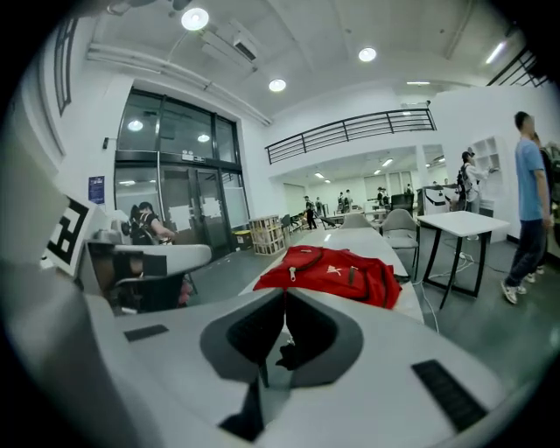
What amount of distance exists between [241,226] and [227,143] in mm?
2805

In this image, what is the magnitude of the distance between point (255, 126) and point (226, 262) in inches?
190.69

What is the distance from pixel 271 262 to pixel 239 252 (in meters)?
1.519

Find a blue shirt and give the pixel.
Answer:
(527, 202)

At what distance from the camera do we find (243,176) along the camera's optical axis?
13.403 ft

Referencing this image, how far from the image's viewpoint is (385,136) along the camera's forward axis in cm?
295.5

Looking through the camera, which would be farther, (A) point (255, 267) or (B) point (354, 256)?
(A) point (255, 267)

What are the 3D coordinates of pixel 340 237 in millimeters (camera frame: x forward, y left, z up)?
(1026, -456, -115)

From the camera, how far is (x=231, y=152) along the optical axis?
3909 mm

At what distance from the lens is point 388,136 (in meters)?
2.916

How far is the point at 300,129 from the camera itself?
4.174 meters

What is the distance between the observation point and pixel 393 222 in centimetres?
146.5

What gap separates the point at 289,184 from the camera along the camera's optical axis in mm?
6073

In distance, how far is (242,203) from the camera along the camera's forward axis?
13.778 ft

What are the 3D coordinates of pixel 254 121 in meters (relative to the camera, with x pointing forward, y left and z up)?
(4.280, 1.174, 3.936)

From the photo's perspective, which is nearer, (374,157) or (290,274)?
(290,274)

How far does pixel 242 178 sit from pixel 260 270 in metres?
3.209

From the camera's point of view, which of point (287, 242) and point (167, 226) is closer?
point (167, 226)
